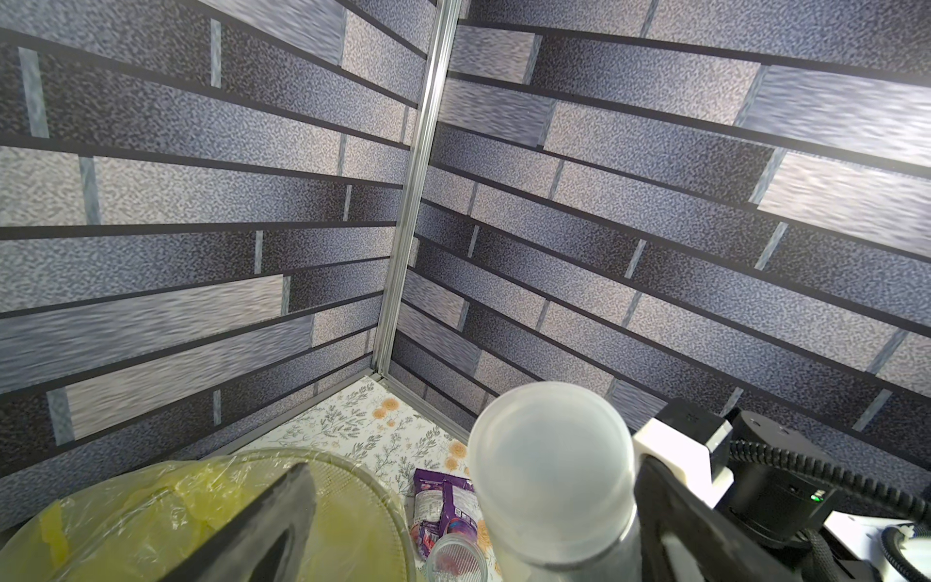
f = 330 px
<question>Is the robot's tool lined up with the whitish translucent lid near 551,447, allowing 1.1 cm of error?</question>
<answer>No</answer>
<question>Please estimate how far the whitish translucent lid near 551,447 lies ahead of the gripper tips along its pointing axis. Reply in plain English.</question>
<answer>It's 0.8 cm.</answer>
